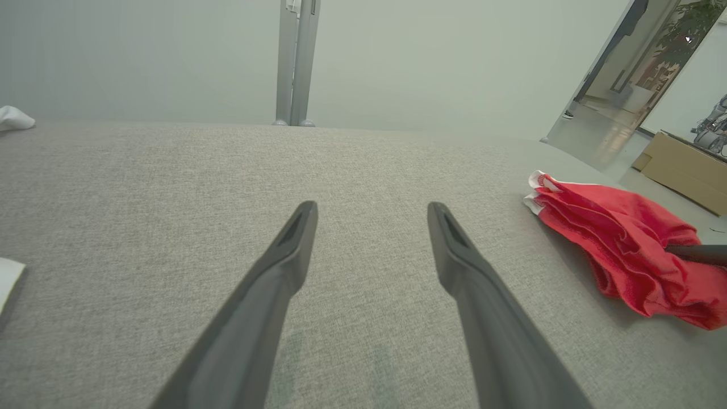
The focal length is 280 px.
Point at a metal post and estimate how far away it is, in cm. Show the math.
Location: (295, 62)
Endpoints: (277, 61), (312, 63)
Span in the image = √((312 - 277)² + (63 - 61)²) = 35 px
Real span ≈ 7.3 cm
Depth = focal length · real span / span in the image = 280 · 7.3 / 35 = 58.4 cm
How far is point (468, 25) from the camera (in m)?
0.688
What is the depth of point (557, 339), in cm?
18.4
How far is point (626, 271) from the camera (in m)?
0.223
